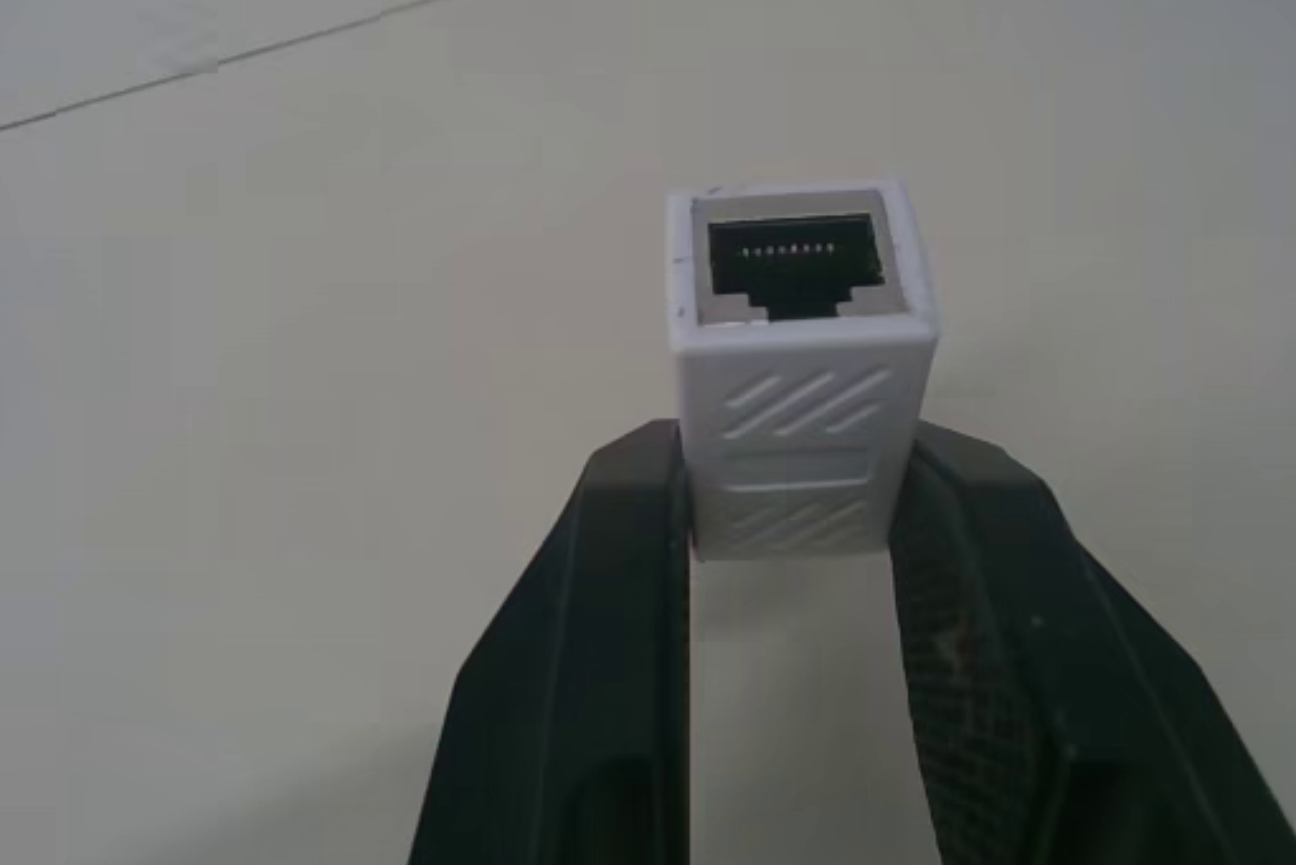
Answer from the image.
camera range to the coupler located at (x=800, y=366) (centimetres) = 8.0
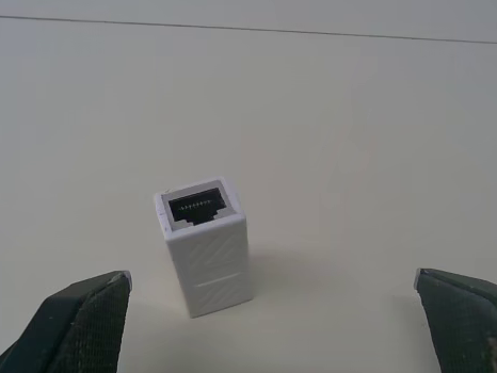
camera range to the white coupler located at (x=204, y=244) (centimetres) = 10.1
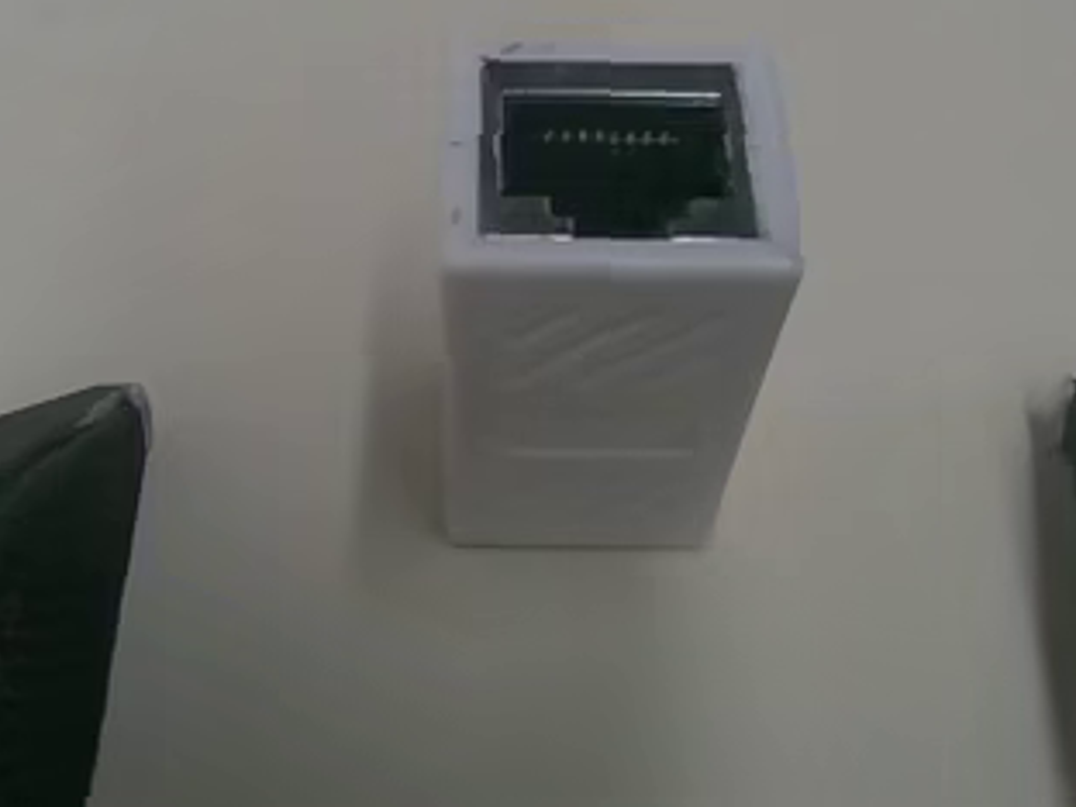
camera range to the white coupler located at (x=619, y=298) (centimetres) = 7.9
